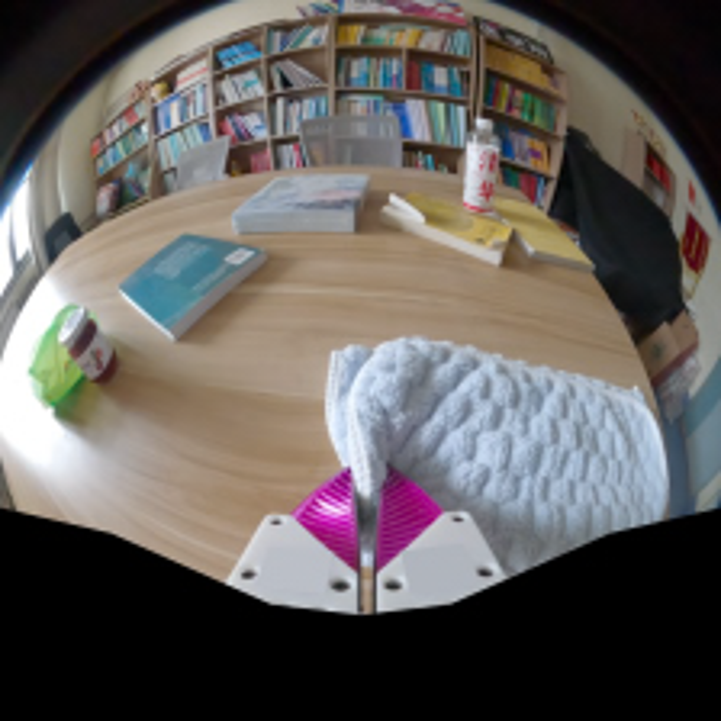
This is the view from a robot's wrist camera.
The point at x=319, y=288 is 0.0 cm above the table.
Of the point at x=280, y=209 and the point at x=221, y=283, the point at x=221, y=283 is lower.
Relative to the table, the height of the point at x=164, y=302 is 1.8 cm.
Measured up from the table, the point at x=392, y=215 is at 2.6 cm.
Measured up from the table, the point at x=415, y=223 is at 2.2 cm.
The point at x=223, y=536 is 0.0 cm above the table.
